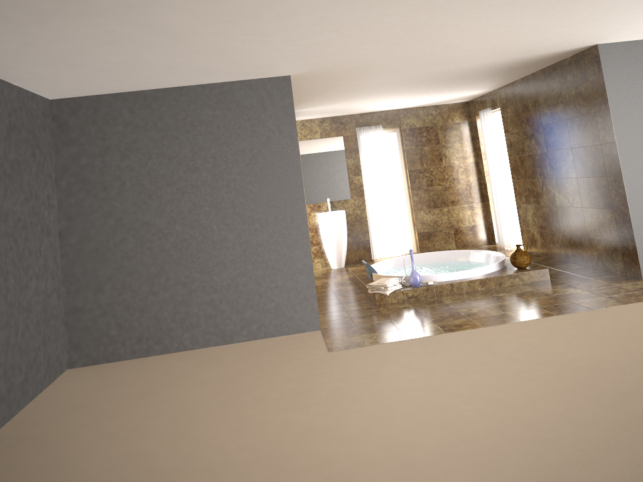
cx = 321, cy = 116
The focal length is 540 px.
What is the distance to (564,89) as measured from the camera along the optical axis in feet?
21.6

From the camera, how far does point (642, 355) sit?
358 centimetres

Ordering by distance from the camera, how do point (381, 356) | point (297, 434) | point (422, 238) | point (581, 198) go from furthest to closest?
point (422, 238) → point (581, 198) → point (381, 356) → point (297, 434)

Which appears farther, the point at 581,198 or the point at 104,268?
the point at 581,198

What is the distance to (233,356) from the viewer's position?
4685 mm

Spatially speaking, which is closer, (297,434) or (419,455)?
(419,455)

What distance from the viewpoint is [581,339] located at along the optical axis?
404 cm

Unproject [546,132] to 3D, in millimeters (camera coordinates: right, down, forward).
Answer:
(2952, 208, 7116)

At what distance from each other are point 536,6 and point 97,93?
13.1 ft

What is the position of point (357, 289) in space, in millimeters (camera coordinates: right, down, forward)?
(457, 2197, 6873)

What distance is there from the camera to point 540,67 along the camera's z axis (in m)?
6.94

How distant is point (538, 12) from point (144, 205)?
3904 millimetres

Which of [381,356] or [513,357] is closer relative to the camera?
[513,357]

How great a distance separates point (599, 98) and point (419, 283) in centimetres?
283

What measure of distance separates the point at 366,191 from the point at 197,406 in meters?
5.80

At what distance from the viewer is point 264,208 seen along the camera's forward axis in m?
5.29

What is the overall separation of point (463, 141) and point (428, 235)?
5.73 ft

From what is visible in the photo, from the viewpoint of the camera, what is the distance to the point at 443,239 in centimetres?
926

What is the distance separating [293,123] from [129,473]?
3228mm

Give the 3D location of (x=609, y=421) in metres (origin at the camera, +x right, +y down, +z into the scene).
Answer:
(1.47, 1.56, 2.77)

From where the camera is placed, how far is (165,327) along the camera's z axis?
506 centimetres

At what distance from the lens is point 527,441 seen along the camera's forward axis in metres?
2.68

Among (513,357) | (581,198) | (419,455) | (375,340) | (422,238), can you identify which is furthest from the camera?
(422,238)
